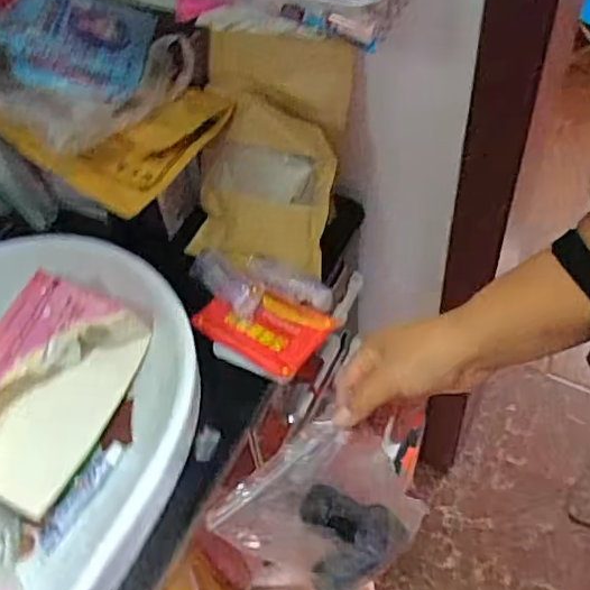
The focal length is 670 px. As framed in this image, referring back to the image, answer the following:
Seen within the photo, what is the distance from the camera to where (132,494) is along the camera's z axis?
0.698 m

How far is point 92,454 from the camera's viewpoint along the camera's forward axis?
29.84 inches

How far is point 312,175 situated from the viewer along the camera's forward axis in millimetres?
805

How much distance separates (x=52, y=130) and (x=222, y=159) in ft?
0.678

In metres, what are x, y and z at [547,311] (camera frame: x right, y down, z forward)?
(0.171, 0.007, 0.475)

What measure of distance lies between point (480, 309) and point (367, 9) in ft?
0.859

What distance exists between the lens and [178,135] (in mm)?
780

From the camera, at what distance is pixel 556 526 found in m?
1.441

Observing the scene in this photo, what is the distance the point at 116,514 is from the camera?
0.693 meters

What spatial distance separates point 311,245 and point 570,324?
1.308 ft

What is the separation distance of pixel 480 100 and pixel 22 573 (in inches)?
27.75

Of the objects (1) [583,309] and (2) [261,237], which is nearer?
(1) [583,309]

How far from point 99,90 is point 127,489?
16.61 inches

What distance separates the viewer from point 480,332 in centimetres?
49.2

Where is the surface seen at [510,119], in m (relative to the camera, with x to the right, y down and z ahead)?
(0.263, -0.217, 0.811)

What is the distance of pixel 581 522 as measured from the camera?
4.737 ft

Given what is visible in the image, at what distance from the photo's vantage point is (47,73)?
27.81 inches

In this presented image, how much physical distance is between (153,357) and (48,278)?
15.6cm

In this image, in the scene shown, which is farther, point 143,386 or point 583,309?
point 143,386

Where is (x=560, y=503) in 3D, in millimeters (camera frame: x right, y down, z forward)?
(529, 402, 1466)
